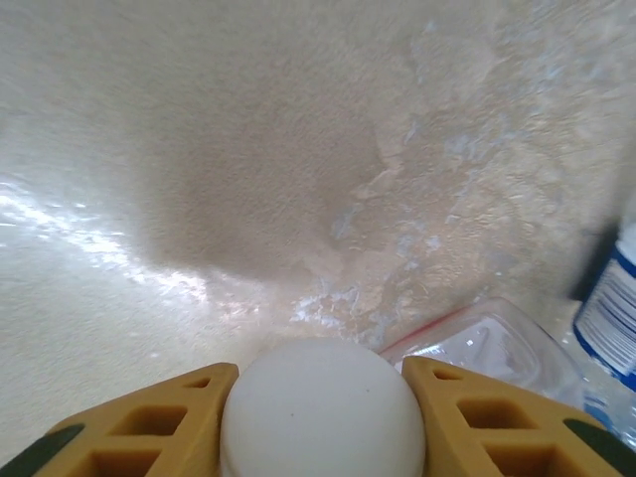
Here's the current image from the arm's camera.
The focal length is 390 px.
How far away from the viewer does the table at pixel 248,148 sit?
Around 9.4 centimeters.
How far away from the viewer does the surface at 485,344 sit?
Around 16.1 centimeters.
In terms of distance to the camera, which is greater: the surface at 374,411 or the surface at 336,336?
The surface at 336,336.
quick check: the surface at 500,399 or the surface at 176,353 closer to cam?
The surface at 500,399.
the surface at 30,89 vs the surface at 166,310, which is further away
The surface at 166,310.
